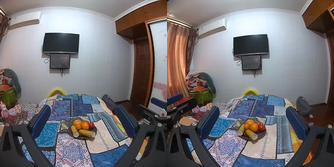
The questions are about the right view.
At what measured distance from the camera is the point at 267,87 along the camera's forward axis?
1.65 m

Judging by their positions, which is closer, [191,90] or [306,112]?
[306,112]

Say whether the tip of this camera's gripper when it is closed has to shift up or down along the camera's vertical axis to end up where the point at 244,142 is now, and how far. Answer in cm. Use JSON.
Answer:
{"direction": "down", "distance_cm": 29.5}

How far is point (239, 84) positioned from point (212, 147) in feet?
4.84

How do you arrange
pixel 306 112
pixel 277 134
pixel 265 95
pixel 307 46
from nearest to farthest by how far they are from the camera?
1. pixel 277 134
2. pixel 265 95
3. pixel 306 112
4. pixel 307 46

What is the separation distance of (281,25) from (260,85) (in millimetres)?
1472

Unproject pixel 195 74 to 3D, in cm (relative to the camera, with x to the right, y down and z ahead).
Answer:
(-141.7, -23.4, 169.5)

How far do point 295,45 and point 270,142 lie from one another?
5.872 feet

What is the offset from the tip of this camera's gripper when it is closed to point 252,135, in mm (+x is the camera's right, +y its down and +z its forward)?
(4, 236, 231)

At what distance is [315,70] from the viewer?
4.591ft

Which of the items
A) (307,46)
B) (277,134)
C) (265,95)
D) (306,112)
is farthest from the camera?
(307,46)

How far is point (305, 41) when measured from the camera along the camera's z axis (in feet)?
4.33

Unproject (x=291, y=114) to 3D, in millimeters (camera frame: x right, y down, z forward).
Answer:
(58, 43, 96)

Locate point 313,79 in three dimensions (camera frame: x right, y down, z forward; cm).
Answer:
(148.8, -10.8, 144.6)

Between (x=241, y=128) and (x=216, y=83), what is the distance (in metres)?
1.58

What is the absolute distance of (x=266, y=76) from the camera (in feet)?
5.29

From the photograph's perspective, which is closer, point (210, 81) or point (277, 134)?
point (277, 134)

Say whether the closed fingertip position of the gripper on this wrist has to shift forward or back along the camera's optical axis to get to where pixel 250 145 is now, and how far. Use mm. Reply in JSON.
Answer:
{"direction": "forward", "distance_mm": 210}

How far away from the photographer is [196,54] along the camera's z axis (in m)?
1.77

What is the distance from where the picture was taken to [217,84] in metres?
1.80

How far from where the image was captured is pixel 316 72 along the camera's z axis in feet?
4.61

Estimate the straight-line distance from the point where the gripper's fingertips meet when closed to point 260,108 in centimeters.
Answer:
65.4

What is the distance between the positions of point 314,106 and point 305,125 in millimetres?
2266

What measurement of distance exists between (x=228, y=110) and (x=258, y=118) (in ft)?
1.02

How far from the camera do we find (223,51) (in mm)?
1653

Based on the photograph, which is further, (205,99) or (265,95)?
(205,99)

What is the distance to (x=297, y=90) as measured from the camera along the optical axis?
5.118 ft
